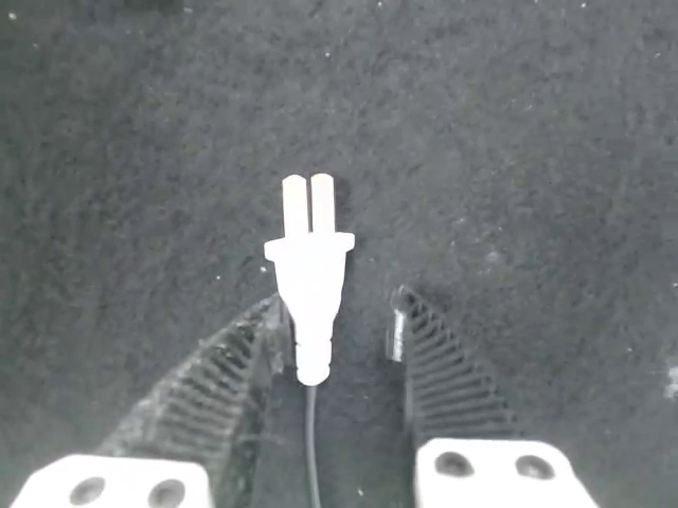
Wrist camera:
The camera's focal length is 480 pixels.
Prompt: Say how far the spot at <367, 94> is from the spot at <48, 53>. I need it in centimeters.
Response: Just about 8.1 cm.

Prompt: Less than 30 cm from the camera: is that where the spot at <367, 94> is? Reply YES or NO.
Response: YES

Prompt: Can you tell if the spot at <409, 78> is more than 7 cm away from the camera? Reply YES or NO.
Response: YES

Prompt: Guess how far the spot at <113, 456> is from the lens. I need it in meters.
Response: Depth: 0.078 m.

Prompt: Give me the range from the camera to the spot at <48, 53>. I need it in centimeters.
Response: 12.0 cm or so.

